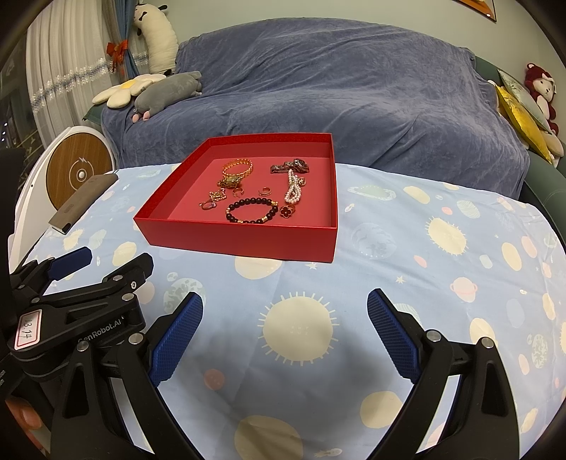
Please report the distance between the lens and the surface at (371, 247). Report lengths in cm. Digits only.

23.1

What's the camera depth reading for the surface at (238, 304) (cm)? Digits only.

19.7

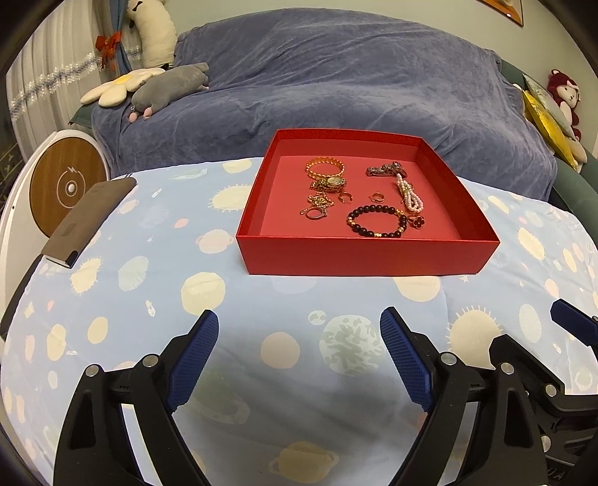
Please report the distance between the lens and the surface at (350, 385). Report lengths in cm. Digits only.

14.2

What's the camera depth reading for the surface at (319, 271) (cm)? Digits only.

20.0

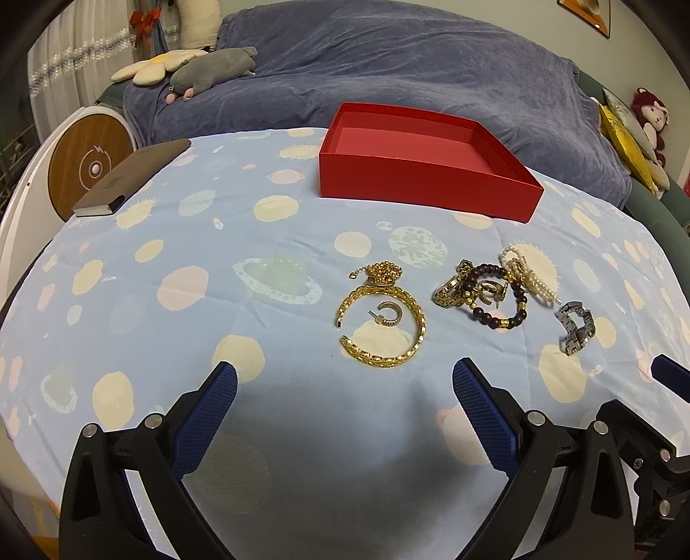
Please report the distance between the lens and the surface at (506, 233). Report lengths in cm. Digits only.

23.9

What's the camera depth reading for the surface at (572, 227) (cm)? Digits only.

26.2

